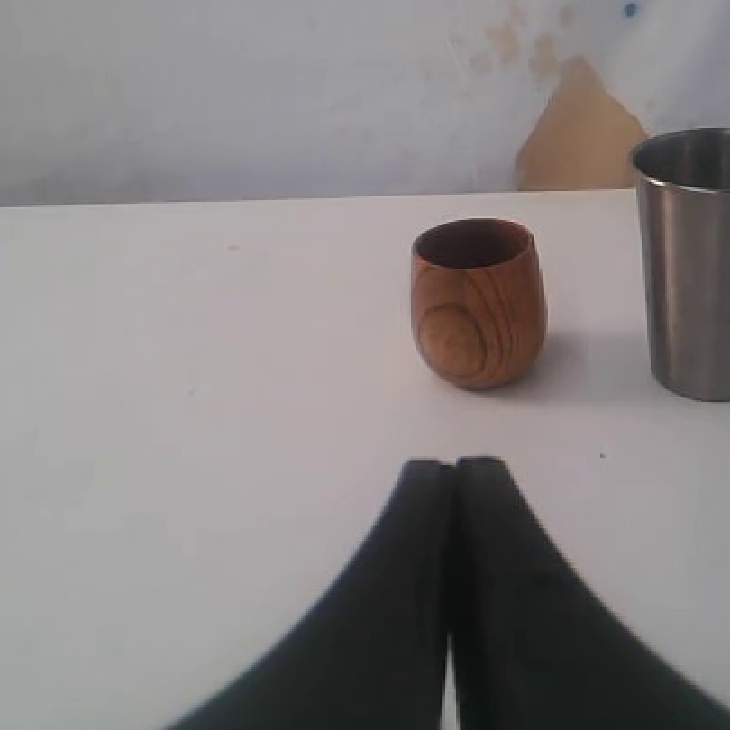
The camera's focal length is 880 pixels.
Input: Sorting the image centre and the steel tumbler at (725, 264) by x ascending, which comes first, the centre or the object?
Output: The centre.
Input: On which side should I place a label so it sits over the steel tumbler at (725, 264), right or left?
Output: Right.
